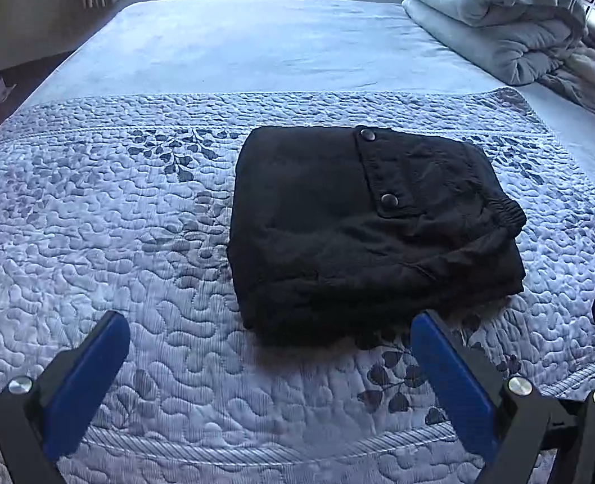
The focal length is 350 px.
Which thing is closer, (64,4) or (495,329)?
(495,329)

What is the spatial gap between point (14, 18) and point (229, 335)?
267.7 cm

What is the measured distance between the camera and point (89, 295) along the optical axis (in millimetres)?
321

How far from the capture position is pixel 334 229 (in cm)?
32.2

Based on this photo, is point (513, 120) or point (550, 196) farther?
point (513, 120)

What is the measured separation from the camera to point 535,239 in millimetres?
419

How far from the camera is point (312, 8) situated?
45.36 inches

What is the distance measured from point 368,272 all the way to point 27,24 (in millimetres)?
2684

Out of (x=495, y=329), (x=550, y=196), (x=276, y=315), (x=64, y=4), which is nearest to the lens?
(x=276, y=315)

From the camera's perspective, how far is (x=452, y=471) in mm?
248

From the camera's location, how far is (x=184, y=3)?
1.131m

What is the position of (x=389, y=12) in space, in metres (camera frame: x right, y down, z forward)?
(0.406, -0.947, 1.171)

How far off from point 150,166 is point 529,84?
108.2 cm

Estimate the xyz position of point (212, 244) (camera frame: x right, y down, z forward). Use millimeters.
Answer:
(-96, 3, 386)

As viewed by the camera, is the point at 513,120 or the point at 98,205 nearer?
the point at 98,205

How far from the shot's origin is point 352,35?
95.4cm

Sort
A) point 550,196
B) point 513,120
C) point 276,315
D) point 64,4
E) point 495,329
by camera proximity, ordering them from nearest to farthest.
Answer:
point 276,315 < point 495,329 < point 550,196 < point 513,120 < point 64,4

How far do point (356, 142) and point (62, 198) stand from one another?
1.369 ft

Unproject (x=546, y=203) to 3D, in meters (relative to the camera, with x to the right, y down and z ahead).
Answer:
(0.434, -0.058, 0.479)

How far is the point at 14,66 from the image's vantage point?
166.7cm

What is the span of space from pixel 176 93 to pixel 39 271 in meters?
0.487

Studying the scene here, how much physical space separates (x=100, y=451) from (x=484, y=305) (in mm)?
423

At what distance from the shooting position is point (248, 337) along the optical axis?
0.317 metres
